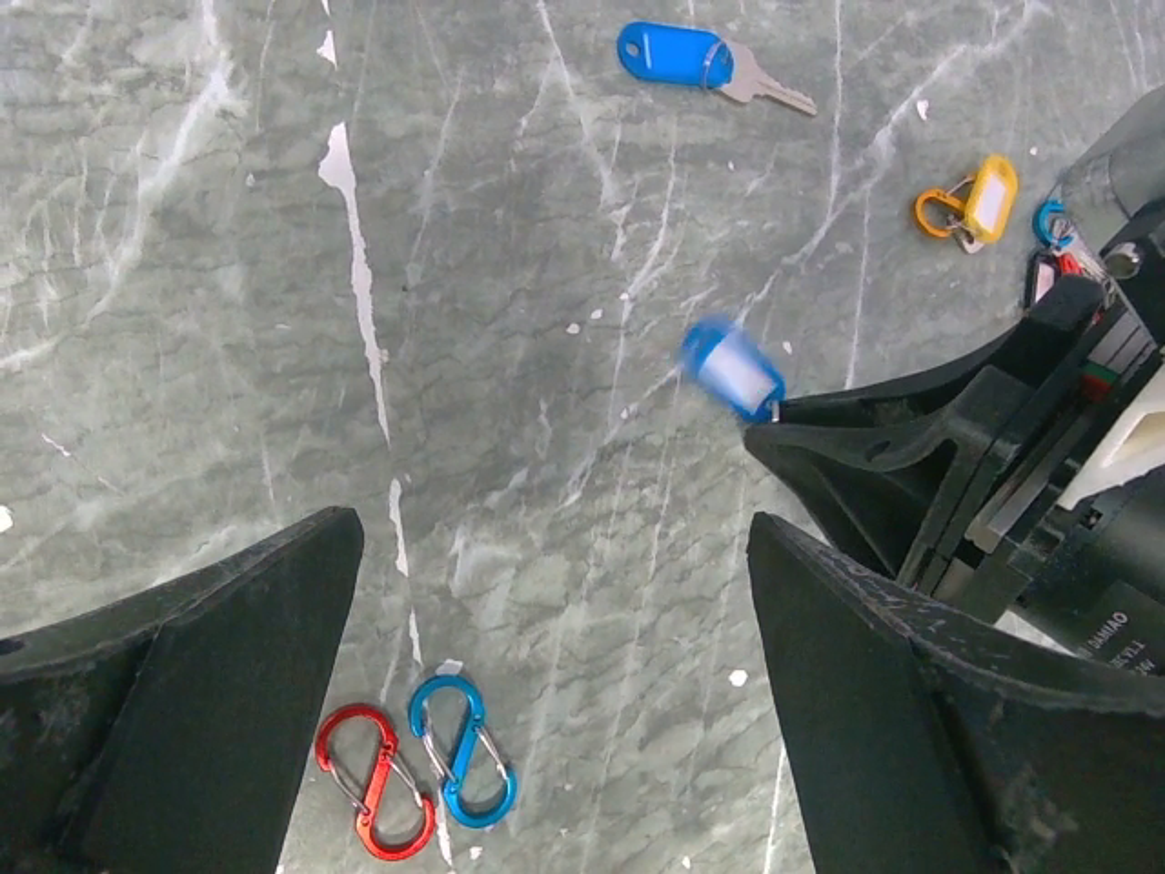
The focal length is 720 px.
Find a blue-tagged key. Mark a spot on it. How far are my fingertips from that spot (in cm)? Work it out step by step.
Where the fingertips would meet: pixel (586, 532), depth ≈ 14.9 cm
Blue-tagged key: pixel (658, 53), depth ≈ 26.4 cm
Ahead = object depth - fingertip depth = 26.4 - 14.9 = 11.5 cm
Right of the fingertips ≈ 2.8 cm
Down from the fingertips ≈ -16.3 cm
Straight-line distance = √(ahead² + right² + down²) = √(11.5² + 2.8² + (-16.3)²) = 20.1 cm
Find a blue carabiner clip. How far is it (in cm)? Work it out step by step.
Location: (470, 732)
Opposite edges: (434, 764), (490, 737)
Size in the image = √((490 - 434)² + (764 - 737)²) = 62 px
True size ≈ 1.9 cm
Distance = focal length · true size / size in the image = 720 · 1.9 / 62 = 22.1 cm
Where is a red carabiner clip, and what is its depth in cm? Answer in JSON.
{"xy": [366, 805], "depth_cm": 21.2}
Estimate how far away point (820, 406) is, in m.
0.258
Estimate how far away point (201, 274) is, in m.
0.206
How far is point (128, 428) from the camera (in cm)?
19.7
